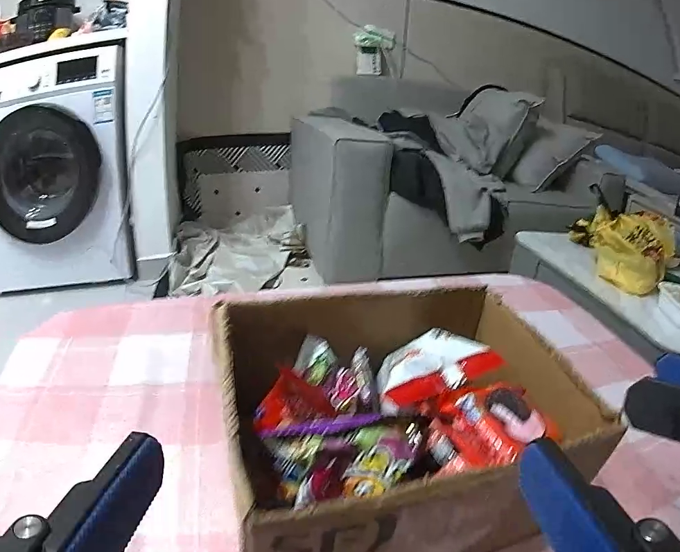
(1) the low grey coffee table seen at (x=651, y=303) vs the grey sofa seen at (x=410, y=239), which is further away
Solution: The grey sofa.
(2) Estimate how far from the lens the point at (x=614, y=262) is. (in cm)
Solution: 115.4 centimetres.
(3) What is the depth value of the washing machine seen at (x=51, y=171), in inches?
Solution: 65.8 inches.
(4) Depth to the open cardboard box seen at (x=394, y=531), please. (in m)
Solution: 0.209 metres.
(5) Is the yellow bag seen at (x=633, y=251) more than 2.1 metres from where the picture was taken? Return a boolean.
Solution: False
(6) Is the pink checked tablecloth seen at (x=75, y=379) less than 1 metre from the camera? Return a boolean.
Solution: True
